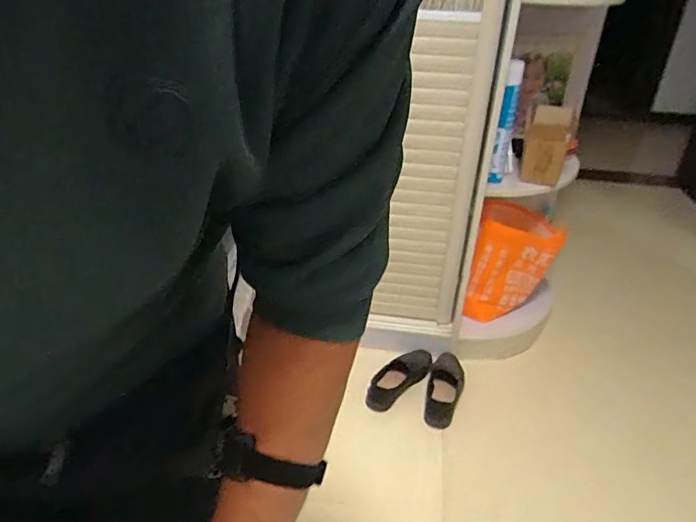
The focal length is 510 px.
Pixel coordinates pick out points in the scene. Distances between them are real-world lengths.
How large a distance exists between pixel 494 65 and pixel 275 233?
3.801ft

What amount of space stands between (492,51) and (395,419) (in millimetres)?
1031

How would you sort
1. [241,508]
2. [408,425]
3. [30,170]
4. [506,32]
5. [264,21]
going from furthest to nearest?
[408,425] > [506,32] > [241,508] > [30,170] > [264,21]

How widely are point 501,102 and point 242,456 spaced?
1177mm

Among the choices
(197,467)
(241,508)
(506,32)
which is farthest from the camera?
(506,32)

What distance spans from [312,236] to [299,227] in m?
0.010

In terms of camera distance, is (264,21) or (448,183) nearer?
(264,21)

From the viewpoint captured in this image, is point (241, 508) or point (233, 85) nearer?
point (233, 85)

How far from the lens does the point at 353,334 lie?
1.302ft

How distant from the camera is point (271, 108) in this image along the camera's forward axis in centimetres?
23.2

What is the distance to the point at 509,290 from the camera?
1.720 meters

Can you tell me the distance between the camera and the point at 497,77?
130.0 centimetres

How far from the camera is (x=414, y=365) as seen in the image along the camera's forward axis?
1.605 meters

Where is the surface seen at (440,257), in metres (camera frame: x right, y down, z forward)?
(0.286, -0.011, 1.589)

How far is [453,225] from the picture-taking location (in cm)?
153.0

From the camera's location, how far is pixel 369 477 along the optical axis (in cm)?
142.5

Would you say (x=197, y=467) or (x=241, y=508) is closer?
(x=241, y=508)

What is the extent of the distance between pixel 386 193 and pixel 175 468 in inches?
15.44

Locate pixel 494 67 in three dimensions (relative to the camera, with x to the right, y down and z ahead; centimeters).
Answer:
(36.9, -48.8, 129.8)

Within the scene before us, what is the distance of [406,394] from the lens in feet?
5.040

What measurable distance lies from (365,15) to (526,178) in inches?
61.01

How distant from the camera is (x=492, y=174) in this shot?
5.070 ft

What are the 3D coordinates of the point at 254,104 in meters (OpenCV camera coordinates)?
(-0.041, -0.068, 0.223)
